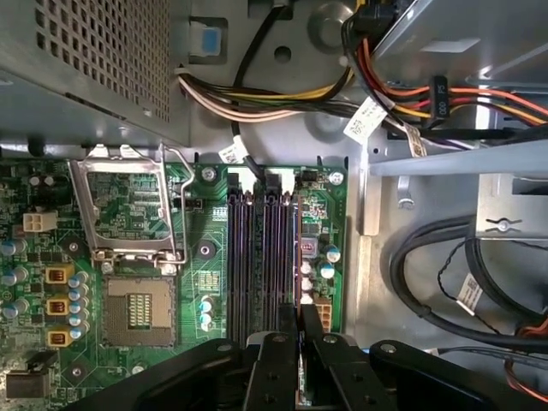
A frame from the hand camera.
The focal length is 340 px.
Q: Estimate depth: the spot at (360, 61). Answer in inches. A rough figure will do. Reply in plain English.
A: The distance from the camera to the spot at (360, 61) is 6 inches.
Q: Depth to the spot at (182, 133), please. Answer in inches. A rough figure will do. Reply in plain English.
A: The z-distance from the camera to the spot at (182, 133) is 7 inches.
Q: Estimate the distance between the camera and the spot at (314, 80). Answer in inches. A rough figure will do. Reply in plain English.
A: Measured from the camera, the spot at (314, 80) is 8 inches away.
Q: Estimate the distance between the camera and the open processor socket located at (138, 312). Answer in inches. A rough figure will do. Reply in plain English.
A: The z-distance from the camera to the open processor socket located at (138, 312) is 8 inches.
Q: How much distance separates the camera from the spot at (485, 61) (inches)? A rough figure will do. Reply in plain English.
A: The z-distance from the camera to the spot at (485, 61) is 6 inches.
